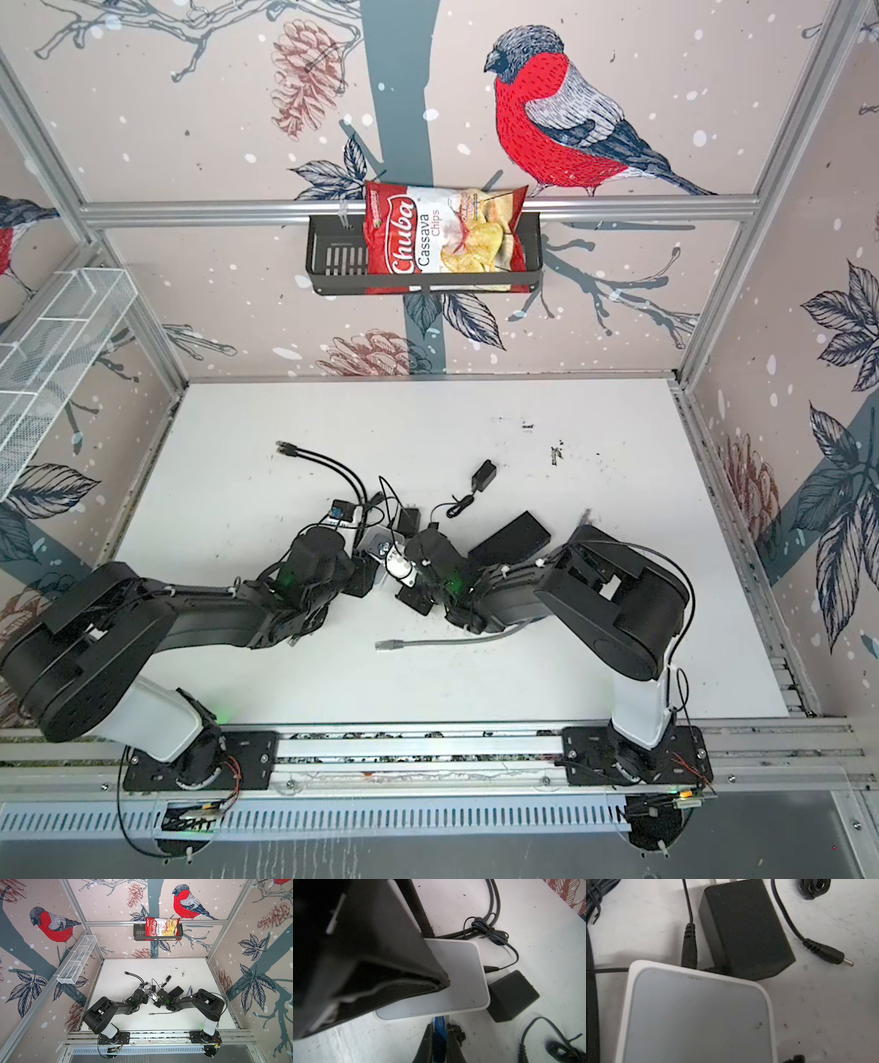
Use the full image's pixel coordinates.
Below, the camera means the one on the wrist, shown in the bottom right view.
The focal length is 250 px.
How far is the white switch near 693,1041 from where the picture was taken? Round it.
=> Around 10 cm.
Going by depth from the camera, is point 705,1014 the nearer one relative to the barrel connector near 689,944? (Y/N)
=> Y.
which one is more distant point 695,931 or point 843,1006
=> Point 843,1006.
What's the camera's distance to the black power adapter near 746,928? Round it.
=> Around 14 cm.
